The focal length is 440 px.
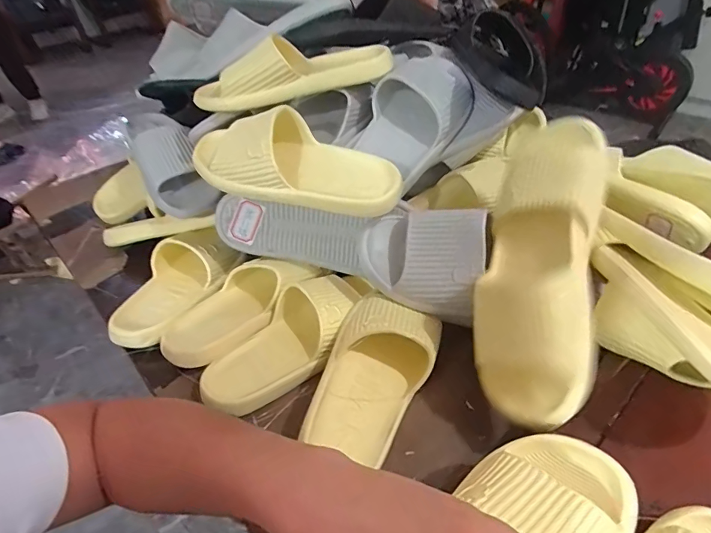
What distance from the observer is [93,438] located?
12.24 inches

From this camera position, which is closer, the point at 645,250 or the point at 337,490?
the point at 337,490

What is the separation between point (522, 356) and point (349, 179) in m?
0.266

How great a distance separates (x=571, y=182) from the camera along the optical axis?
427 mm

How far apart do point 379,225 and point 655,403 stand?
0.322m

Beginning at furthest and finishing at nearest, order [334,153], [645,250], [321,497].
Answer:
[334,153]
[645,250]
[321,497]

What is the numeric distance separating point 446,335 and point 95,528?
3.789 feet

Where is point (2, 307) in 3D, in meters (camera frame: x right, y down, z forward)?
(-1.398, 0.163, 1.730)

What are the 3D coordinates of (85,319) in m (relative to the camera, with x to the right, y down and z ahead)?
(-1.010, 0.198, 1.633)

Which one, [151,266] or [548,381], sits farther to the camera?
[151,266]

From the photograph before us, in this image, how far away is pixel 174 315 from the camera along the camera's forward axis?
55.4 cm

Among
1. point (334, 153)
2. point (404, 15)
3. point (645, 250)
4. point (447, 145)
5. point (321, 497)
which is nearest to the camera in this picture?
point (321, 497)

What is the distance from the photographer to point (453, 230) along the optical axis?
47.6 centimetres

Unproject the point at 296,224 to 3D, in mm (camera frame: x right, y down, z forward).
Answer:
(-77, -54, 566)

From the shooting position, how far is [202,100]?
561 millimetres

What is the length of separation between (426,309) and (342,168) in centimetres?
18.7

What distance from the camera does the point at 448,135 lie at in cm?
57.0

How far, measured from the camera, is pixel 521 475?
312 millimetres

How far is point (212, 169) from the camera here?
1.690 ft

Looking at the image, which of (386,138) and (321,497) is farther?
(386,138)

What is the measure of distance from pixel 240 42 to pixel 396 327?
49.3 cm

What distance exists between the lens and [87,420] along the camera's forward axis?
32.0 cm

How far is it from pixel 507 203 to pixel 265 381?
32.1cm
